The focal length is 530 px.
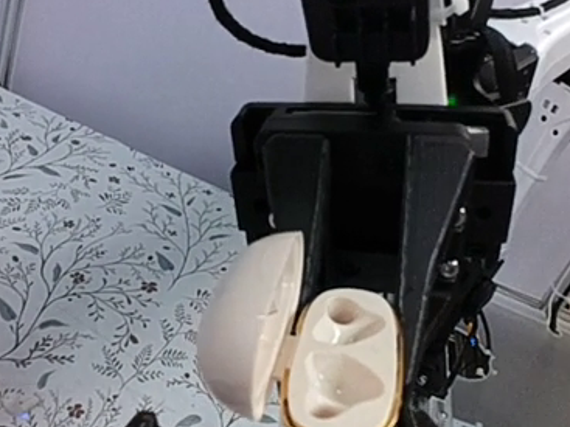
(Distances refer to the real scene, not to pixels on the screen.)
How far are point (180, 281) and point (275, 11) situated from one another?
0.391m

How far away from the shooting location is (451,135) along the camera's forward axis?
158 mm

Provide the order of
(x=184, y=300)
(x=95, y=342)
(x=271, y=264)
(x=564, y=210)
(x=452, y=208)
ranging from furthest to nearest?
1. (x=564, y=210)
2. (x=184, y=300)
3. (x=95, y=342)
4. (x=452, y=208)
5. (x=271, y=264)

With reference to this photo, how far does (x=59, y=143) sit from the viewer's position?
70.7 cm

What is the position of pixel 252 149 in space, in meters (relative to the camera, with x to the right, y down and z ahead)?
(-0.012, -0.023, 0.188)

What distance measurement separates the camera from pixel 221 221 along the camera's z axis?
0.698 metres

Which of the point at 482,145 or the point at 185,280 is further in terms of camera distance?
the point at 185,280

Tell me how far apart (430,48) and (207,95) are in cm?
63.4

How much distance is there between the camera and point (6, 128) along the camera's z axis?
27.04 inches

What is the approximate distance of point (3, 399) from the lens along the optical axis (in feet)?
1.161

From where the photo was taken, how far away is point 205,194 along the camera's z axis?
74.4 cm

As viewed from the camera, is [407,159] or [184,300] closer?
[407,159]

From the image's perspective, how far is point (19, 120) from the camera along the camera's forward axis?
720 millimetres

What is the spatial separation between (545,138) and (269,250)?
0.445m

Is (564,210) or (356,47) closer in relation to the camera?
(356,47)

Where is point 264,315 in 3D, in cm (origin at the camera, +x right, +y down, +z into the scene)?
(-0.4, 1.9, 9.6)

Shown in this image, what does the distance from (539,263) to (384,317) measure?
2.483 feet

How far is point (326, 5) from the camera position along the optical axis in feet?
0.441

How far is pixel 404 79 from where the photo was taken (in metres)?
0.178

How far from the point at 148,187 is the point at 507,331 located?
21.54 inches

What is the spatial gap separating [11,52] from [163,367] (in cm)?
66.1

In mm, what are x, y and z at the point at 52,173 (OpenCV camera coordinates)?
(-303, -49, 644)

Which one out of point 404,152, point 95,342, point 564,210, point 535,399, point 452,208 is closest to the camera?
point 452,208
